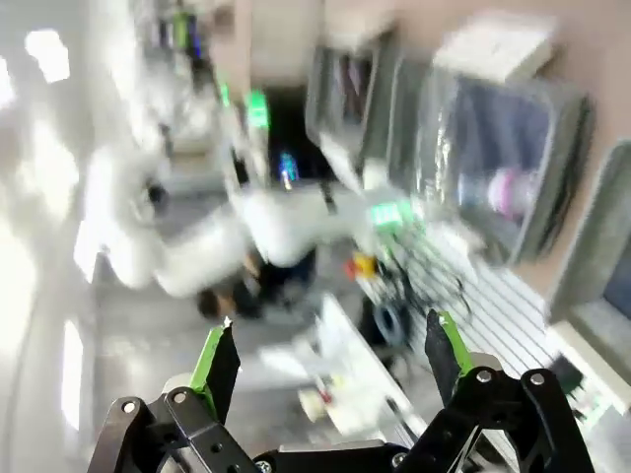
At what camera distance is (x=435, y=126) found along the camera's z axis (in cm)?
54.9

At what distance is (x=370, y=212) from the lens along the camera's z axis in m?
0.91

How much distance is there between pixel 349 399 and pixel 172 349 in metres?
2.53

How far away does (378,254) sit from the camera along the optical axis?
1010mm

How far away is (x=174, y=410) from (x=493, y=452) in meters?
0.87

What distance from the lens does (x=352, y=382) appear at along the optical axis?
3.720ft

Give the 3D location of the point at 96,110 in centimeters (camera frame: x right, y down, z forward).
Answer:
(-321.9, -194.3, 434.9)

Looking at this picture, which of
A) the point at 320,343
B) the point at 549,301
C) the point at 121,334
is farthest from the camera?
the point at 121,334

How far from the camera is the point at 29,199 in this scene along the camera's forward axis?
2.35m

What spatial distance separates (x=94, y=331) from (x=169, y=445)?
390.3 centimetres

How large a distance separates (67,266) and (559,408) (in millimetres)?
3873

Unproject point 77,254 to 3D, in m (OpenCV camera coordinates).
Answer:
(-2.570, 0.123, 3.298)

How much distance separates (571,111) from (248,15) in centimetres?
166.8

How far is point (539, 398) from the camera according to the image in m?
0.08

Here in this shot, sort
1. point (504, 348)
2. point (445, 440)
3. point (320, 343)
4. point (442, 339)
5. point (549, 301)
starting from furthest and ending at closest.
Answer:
point (320, 343), point (504, 348), point (549, 301), point (442, 339), point (445, 440)

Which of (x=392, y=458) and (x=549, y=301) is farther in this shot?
(x=549, y=301)

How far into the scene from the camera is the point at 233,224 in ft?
2.85

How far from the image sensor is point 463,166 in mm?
526

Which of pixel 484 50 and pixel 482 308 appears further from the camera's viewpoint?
pixel 482 308

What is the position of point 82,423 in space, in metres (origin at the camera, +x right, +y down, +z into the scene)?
(-1.962, 1.513, 2.305)

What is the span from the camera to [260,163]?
6.319 ft

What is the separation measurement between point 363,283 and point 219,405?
3.565 ft

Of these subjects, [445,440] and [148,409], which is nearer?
[445,440]
